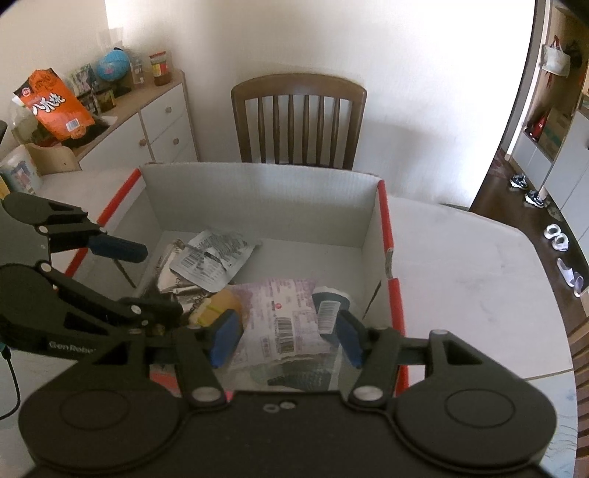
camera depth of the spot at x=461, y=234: 353 millimetres.
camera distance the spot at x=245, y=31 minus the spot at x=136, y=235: 419 millimetres.
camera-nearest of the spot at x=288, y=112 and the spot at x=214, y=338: The spot at x=214, y=338.
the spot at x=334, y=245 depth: 336 millimetres.
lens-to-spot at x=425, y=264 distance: 319 millimetres.
